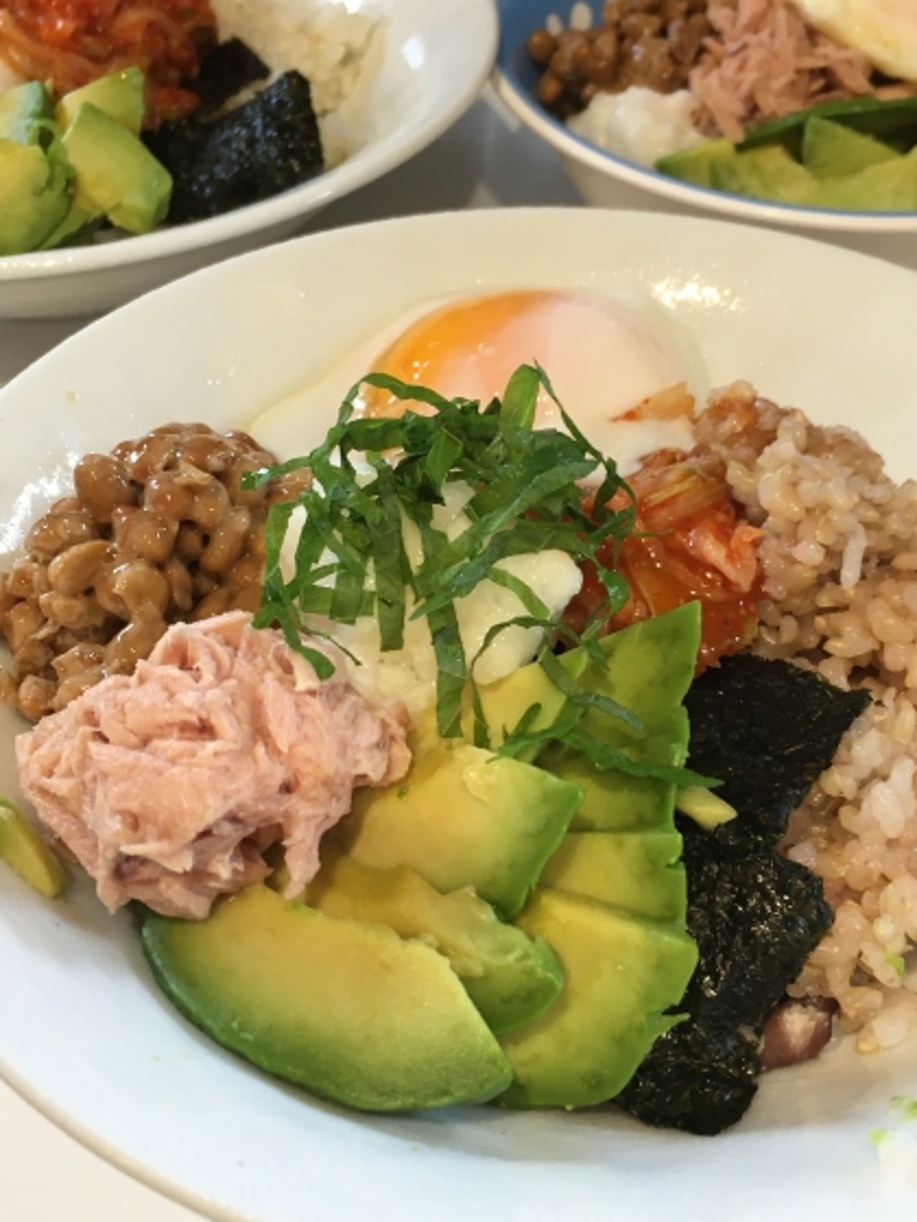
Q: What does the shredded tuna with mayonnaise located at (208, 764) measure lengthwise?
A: Approx. 66 mm
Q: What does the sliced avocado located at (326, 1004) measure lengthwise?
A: Approx. 67 mm
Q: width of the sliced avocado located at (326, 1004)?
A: Approx. 29 mm
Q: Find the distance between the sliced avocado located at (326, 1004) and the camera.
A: Approx. 284 mm
